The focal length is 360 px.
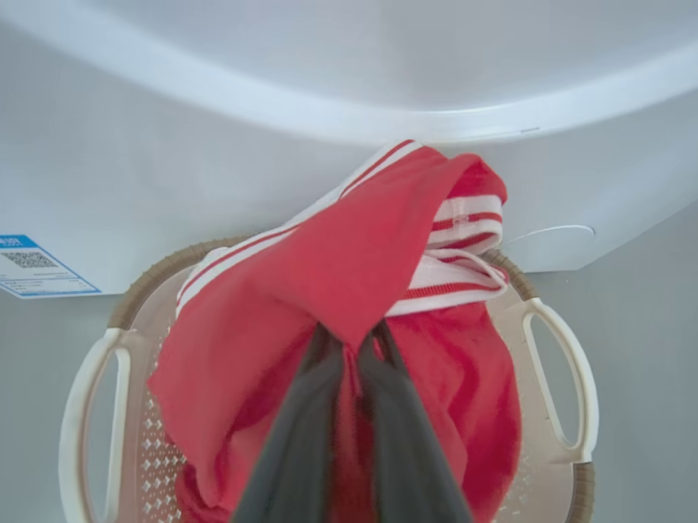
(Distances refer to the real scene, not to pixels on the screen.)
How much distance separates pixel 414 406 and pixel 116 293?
34.9cm

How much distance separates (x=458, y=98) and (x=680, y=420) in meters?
0.436

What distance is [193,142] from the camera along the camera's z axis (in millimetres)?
174

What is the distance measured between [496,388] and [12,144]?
223 mm

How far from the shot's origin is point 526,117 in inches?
7.68

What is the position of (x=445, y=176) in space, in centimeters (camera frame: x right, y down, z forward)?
(3.0, -2.6, 10.9)

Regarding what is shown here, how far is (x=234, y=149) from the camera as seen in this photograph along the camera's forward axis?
0.182 m

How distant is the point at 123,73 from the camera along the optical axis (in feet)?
0.455

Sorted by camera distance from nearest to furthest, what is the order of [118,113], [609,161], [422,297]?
[422,297] < [118,113] < [609,161]

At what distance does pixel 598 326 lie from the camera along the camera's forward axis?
40.1 centimetres

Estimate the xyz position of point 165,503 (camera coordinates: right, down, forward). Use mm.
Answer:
(-111, 146, 216)

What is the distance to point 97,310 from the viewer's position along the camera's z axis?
325 millimetres

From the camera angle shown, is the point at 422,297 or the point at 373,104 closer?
the point at 422,297

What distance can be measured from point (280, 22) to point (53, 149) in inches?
4.74

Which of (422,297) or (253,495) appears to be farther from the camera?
(422,297)

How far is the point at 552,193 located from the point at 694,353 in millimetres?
338

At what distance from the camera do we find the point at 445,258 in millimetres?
115

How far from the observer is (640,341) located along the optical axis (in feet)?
1.319

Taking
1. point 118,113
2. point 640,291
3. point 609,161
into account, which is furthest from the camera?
point 640,291

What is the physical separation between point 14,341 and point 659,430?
2.065 ft

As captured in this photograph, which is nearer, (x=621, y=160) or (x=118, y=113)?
(x=118, y=113)

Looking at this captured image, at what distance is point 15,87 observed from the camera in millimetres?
133

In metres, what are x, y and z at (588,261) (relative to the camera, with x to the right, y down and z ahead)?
(0.293, 0.000, 0.423)
